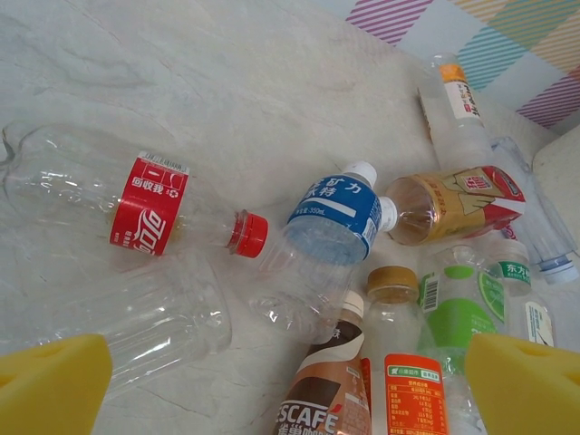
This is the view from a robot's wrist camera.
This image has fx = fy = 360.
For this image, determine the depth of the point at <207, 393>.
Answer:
22.5 centimetres
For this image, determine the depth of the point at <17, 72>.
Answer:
25.9 centimetres
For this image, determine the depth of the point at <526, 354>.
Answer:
7.6 centimetres
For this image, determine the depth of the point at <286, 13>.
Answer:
43.2 centimetres
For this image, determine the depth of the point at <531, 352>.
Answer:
7.8 centimetres
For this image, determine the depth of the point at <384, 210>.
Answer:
29.5 centimetres
